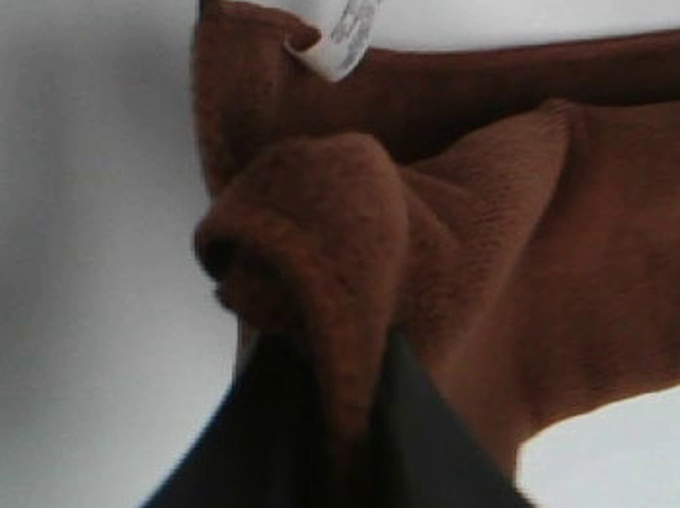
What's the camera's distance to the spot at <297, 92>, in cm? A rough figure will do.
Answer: 24 cm
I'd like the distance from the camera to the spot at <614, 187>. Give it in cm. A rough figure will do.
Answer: 27 cm
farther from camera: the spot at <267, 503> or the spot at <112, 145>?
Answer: the spot at <112, 145>
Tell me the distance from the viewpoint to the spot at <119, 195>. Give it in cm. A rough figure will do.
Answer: 24 cm
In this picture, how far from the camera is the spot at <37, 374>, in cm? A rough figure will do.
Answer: 24 cm
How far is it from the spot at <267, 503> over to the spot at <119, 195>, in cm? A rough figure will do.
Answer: 17 cm
